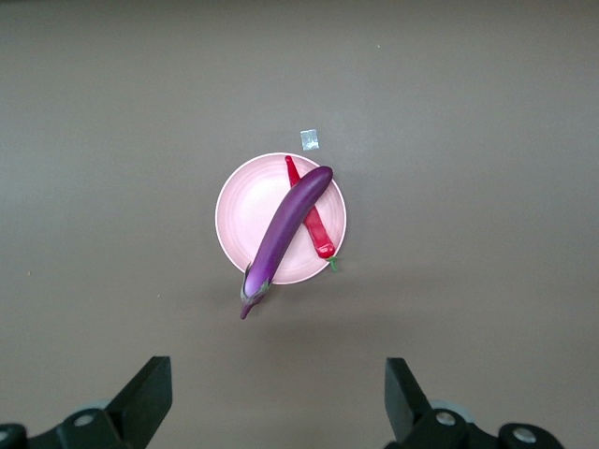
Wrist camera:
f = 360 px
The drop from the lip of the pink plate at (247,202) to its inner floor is 2.0 centimetres.
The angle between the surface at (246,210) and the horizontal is 7°.
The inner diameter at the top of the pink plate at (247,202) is 18.5 centimetres.
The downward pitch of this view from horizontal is 85°.
